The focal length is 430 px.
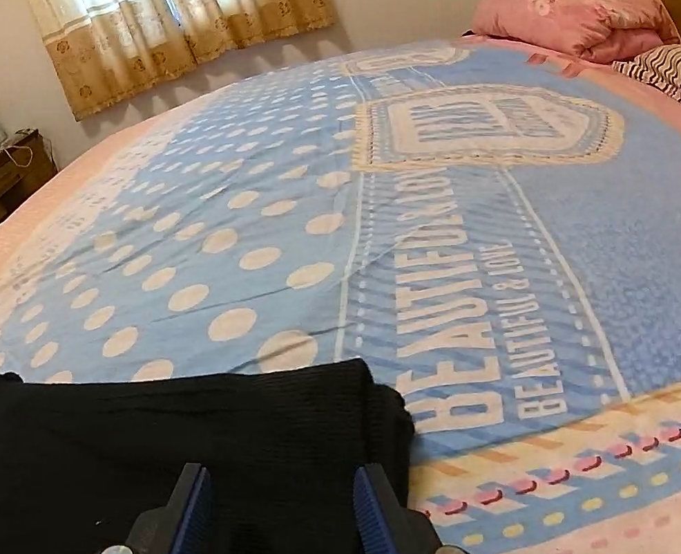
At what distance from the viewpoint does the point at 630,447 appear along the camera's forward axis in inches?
4.55

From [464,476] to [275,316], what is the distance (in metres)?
0.146

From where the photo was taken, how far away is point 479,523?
11.7 centimetres

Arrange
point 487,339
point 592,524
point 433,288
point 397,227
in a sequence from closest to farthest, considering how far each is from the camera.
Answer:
point 592,524, point 487,339, point 433,288, point 397,227

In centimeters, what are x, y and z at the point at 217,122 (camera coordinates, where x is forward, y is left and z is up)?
(81.8, 24.0, 32.9)

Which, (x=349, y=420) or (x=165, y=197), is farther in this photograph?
(x=165, y=197)

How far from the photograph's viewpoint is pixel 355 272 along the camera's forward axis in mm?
259

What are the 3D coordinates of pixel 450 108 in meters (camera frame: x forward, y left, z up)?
(0.514, -0.147, 0.224)

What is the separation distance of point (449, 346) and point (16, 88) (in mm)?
2952

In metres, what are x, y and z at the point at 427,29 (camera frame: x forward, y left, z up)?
(1.922, -0.491, 1.308)

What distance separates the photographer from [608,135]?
379mm

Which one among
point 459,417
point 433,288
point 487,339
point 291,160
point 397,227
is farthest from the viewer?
point 291,160

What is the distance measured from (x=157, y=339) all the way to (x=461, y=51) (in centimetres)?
94.9

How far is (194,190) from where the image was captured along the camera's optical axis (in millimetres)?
473

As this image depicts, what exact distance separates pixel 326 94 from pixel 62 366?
0.647m

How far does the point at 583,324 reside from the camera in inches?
6.81

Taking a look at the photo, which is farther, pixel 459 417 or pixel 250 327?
pixel 250 327

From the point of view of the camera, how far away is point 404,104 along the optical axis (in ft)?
1.844

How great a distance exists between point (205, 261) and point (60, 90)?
2.544 metres

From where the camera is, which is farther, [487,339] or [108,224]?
[108,224]

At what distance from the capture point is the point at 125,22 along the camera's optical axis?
1.789m

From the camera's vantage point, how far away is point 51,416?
176mm

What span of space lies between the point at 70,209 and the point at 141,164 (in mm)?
155
